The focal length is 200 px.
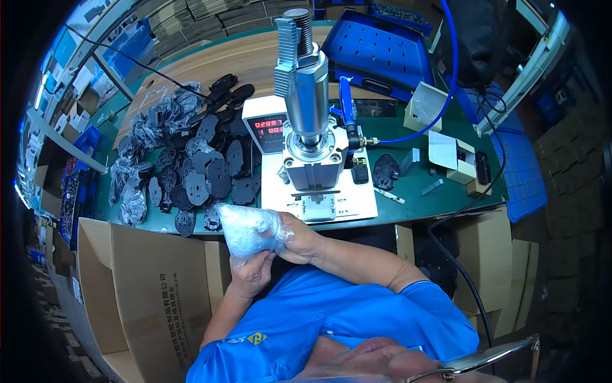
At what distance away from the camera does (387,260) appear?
0.379 meters

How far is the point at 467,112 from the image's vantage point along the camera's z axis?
0.657 meters

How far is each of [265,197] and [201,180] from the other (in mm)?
217

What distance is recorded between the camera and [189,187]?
19.75 inches

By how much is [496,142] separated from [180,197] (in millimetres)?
1316

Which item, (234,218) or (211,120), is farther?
(211,120)

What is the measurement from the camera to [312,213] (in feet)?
1.550

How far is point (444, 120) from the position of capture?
629mm

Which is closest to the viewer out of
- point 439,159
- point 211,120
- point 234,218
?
point 234,218

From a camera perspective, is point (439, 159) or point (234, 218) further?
point (439, 159)

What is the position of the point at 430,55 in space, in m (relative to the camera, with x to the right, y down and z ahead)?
(0.505, -0.603, 0.619)

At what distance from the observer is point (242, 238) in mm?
283

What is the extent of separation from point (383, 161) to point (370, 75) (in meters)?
0.291

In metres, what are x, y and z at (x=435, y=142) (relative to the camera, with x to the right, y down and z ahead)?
(0.367, -0.146, 0.519)

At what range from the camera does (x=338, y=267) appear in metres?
0.362

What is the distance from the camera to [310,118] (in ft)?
0.503

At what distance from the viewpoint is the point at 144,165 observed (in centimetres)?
56.7

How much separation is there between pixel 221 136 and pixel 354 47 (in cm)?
68.3

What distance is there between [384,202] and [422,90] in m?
0.381

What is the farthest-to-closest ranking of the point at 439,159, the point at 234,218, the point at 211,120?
the point at 211,120 → the point at 439,159 → the point at 234,218

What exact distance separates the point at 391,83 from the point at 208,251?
2.873 ft

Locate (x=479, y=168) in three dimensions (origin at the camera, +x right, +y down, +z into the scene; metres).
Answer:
(0.537, -0.068, 0.485)

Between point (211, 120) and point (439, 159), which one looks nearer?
point (439, 159)
